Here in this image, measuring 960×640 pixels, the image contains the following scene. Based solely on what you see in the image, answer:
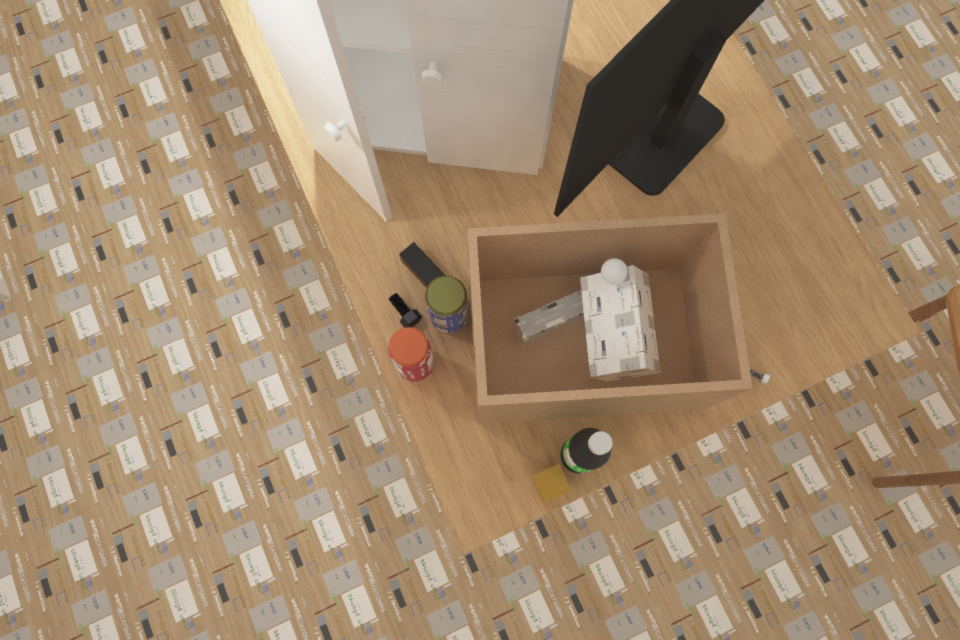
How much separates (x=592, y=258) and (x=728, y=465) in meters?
1.012

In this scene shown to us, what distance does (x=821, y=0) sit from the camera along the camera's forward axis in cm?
232.3

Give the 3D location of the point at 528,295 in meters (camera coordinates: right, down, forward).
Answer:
(0.084, -0.042, 1.289)

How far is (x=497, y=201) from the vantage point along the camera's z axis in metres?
1.335

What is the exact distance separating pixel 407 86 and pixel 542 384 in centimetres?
60.4

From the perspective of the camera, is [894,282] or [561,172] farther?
[894,282]

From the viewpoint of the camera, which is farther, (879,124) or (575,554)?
(879,124)

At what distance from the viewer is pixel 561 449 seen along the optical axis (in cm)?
122.1

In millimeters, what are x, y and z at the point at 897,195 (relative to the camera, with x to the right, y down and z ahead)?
(1211, -361, 2162)

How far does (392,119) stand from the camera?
1361mm

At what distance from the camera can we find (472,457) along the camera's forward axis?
1224 mm

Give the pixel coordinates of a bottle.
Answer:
[586, 450]

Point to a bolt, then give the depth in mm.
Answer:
(405, 311), 1262 mm

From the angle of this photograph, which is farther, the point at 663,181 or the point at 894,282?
the point at 894,282

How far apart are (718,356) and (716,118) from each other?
494 mm

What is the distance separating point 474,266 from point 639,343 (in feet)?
0.907

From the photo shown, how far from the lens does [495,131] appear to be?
121.0 centimetres

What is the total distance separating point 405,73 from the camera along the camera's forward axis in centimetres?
138.4

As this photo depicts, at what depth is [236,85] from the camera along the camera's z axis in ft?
7.361
